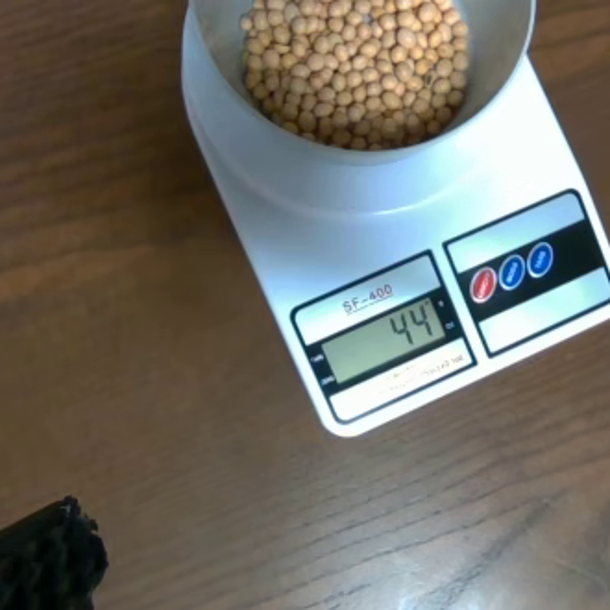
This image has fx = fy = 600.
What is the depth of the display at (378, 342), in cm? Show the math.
Physical size ≈ 5.2 cm
Opposite edges: (329, 364), (437, 317)
Size in the image = √((437 − 329)² + (364 − 317)²) = 118 px
Depth = focal length × physical size / size in the image = 600 × 5.2 / 118 = 26.4 cm
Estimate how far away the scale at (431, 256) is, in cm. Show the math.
Physical size ≈ 15.2 cm
Opposite edges: (238, 236), (548, 100)
Size in the image = √((548 − 238)² + (236 − 100)²) = 339 px
Depth = focal length × physical size / size in the image = 600 × 15.2 / 339 = 26.9 cm
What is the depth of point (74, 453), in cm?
26.5
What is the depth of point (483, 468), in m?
0.280
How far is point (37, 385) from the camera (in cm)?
26.5
